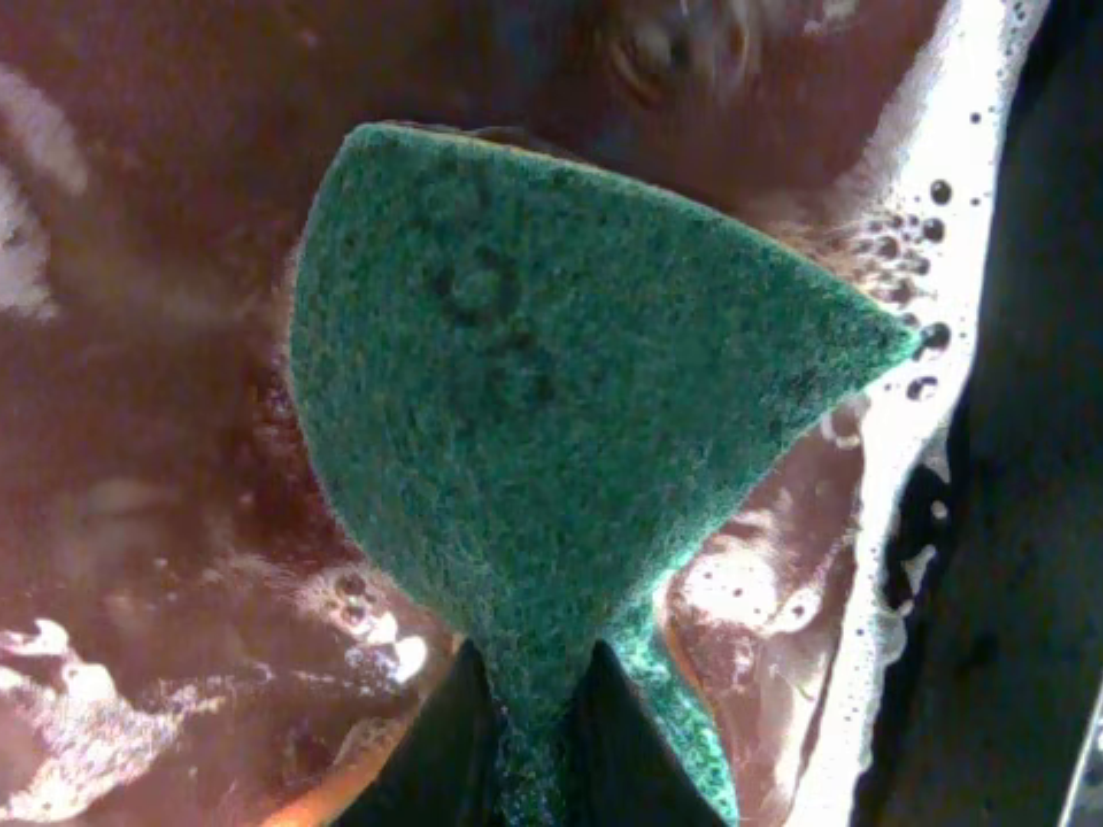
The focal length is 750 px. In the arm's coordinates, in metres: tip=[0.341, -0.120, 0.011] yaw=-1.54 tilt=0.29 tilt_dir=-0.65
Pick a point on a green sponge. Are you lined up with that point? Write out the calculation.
Green sponge: at (552, 391)
Spot straight below the gripper: (526, 679)
Offset right in the picture ≈ 0.001 m
Offset up in the picture ≈ 0.039 m
Picture right, in the arm's axes = (cos(yaw), sin(yaw)) = (cos(-1.54), sin(-1.54)) = (0.031, -1.000)
Picture up, in the arm's axes = (-sin(yaw), cos(yaw)) = (1.000, 0.031)
Move = offset right × picture right + offset up × picture up = 0.001 × (0.031, -1.000) + 0.039 × (1.000, 0.031) = (0.039, 0.000) m
Goal = tip + move = (0.341, -0.120) + (0.039, 0.000) = (0.380, -0.120) m
Distance to move = √(0.039² + 0.000²) = 0.039 m
Lined up (within 0.02 m)? 0.039 ≥ 0.02, so no
